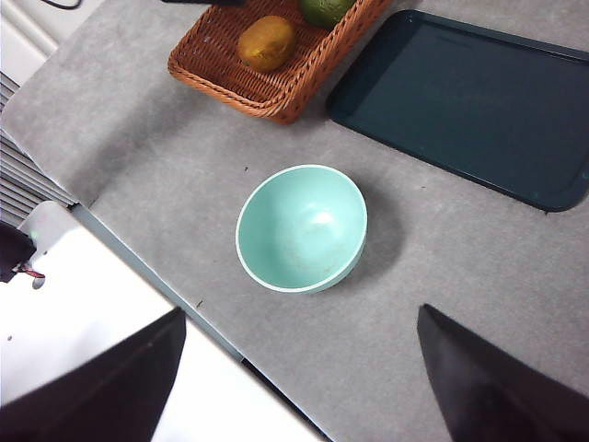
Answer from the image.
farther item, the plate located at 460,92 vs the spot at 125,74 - the spot at 125,74
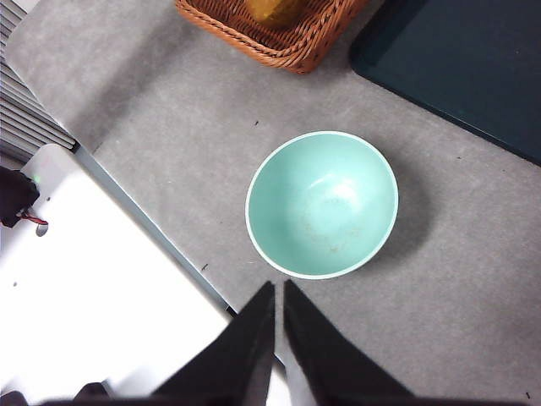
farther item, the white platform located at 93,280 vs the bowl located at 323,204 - the white platform
